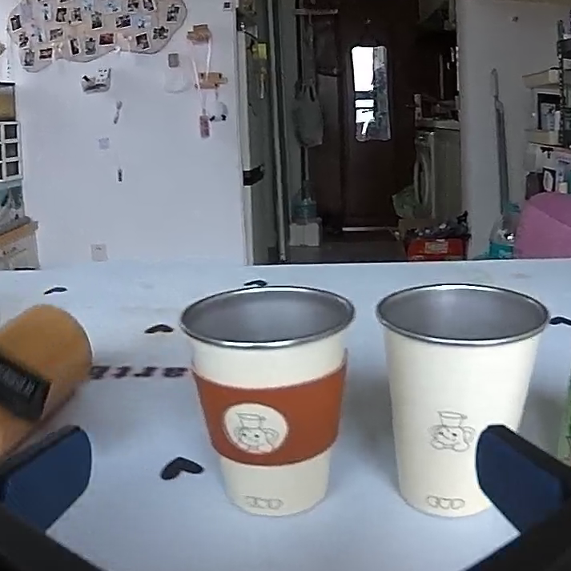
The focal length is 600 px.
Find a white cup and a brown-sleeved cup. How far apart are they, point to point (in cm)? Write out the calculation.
White cup: pixel (460, 343), depth: about 23.4 cm
Brown-sleeved cup: pixel (268, 350), depth: about 24.4 cm
Gap in the image plane: about 7.7 cm
Depth gap = 24.4 - 23.4 = 1.0 cm
Straight-line distance = sqrt(gap in the image plane^2 + depth gap^2) = sqrt(7.7^2 + 1.0^2) = 7.8 cm
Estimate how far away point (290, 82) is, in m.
4.112
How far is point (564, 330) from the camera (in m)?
0.496
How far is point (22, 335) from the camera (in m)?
0.347
